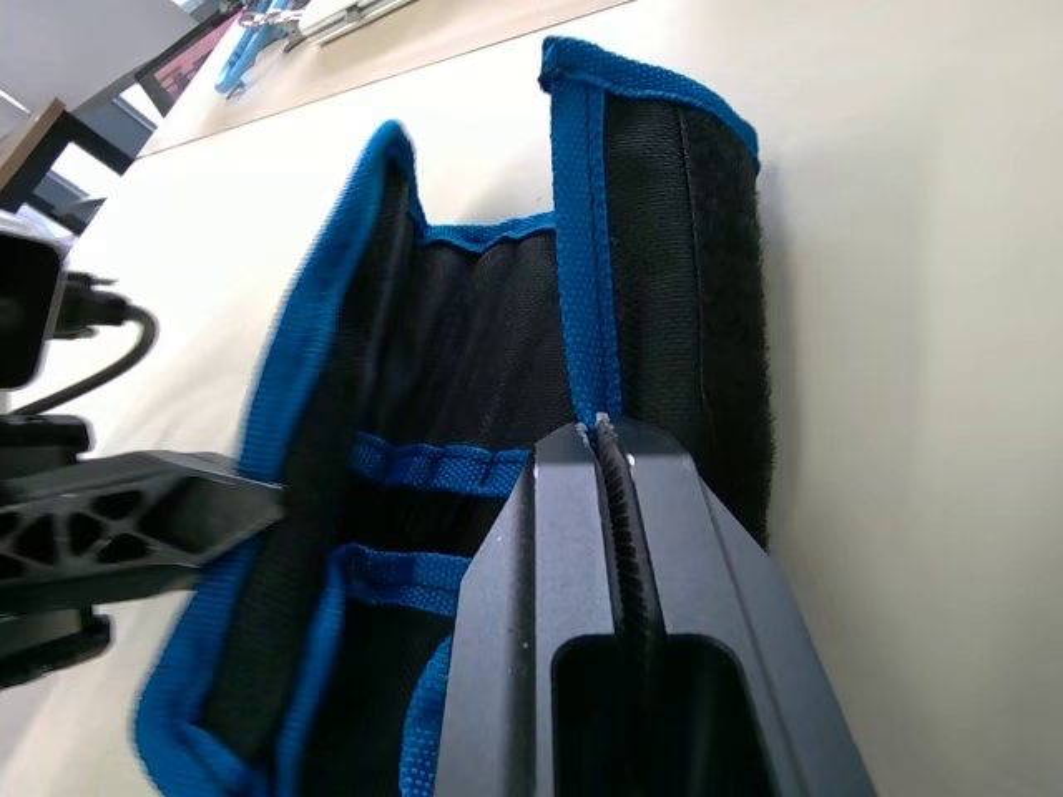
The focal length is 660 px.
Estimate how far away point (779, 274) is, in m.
0.13
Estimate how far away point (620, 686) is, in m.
0.06
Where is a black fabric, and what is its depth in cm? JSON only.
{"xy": [681, 173], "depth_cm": 12.4}
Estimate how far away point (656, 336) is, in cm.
11.5
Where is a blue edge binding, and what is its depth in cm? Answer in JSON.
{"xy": [186, 762], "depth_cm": 11.1}
